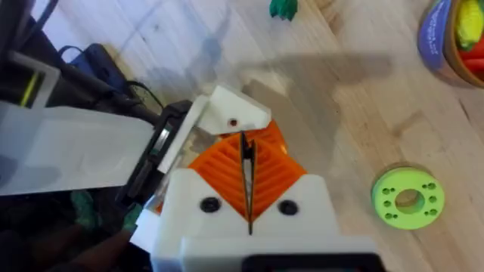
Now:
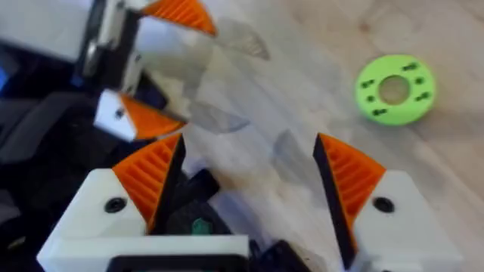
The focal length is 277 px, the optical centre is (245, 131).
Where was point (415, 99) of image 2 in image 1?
[424, 213]
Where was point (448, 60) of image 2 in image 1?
[457, 182]
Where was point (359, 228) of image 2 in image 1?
on the gripper
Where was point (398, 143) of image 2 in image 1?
[396, 237]
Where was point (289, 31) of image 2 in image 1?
[324, 115]
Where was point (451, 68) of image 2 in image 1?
[456, 189]
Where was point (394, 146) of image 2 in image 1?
[391, 239]
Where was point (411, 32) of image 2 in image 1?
[436, 150]
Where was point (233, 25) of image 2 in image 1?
[264, 90]
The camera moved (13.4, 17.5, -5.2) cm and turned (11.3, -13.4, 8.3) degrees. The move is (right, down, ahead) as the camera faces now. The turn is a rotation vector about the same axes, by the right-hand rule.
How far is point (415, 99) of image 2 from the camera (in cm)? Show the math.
In image 1: (424, 213)
Lens distortion: small
With the camera's turn undone = (424, 213) rotated by (-11.3, 13.4, -8.3) degrees = (577, 263)
Shift in y = 263 - 99 = 164 px
Pixels from centre = 263 - 131 = 132 px
Depth = (focal length × move down - pixels from centre × move ahead) / shift = (277 × 17.5 - 132 × (-5.2)) / 164 = (4847.5 - (-686.4)) / 164 = 5533.9 / 164 = 33.7 cm
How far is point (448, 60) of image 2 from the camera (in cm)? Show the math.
In image 1: (457, 182)
Lens distortion: small
With the camera's turn undone = (457, 182) rotated by (-11.3, 13.4, -8.3) degrees = (615, 216)
Shift in x = 615 - 448 = 167 px
Pixels from centre = 615 - 245 = 370 px
Depth = (focal length × move right - pixels from centre × move ahead) / shift = (277 × 13.4 - 370 × (-5.2)) / 167 = (3711.8 - (-1924)) / 167 = 5635.8 / 167 = 33.7 cm
